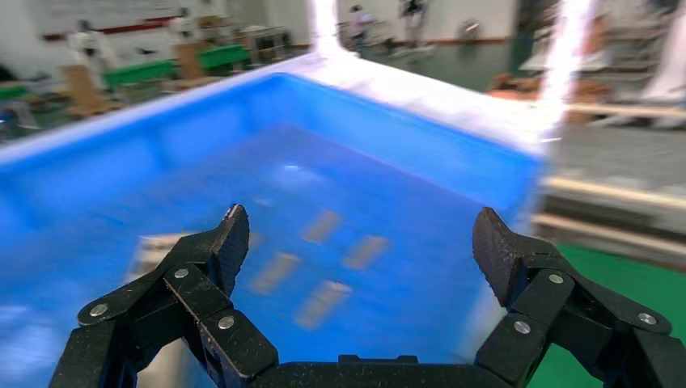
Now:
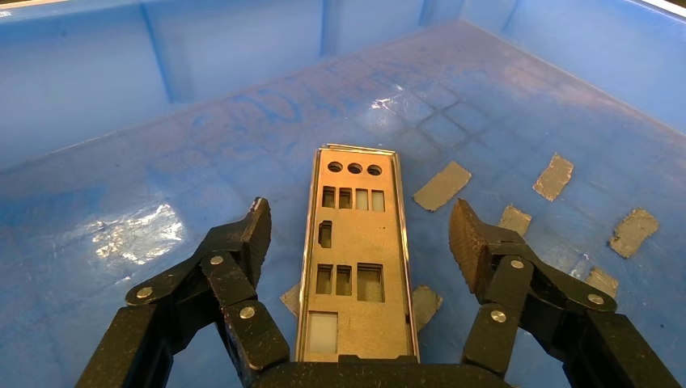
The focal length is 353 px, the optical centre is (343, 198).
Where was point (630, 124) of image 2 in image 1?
[389, 176]
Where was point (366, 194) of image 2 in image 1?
hidden
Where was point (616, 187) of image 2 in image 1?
[365, 223]
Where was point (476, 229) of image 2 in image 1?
on the gripper
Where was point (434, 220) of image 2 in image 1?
hidden
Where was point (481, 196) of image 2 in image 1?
[265, 249]
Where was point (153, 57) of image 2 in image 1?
[11, 204]
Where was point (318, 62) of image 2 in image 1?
[160, 176]
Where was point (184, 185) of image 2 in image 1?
[39, 288]
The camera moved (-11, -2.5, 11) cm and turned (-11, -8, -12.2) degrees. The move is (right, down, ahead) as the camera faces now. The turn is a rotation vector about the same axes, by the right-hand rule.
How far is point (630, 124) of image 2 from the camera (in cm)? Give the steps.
In image 1: (389, 176)
Lens distortion: small
Without the rotation = (389, 176) rotated by (11, 8, 12.2) degrees = (454, 121)
Shift in x = 454 - 630 = -176 px
Pixels from centre = 454 - 343 = 111 px
Depth = (focal length * move right - pixels from centre * move ahead) / shift = (353 * (-11) - 111 * 11) / (-176) = (-3883 - 1221) / (-176) = -5104 / (-176) = 29.0 cm
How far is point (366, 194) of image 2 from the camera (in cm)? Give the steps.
In image 1: hidden, so can't triangulate
Depth by eye ~ 19.5 cm
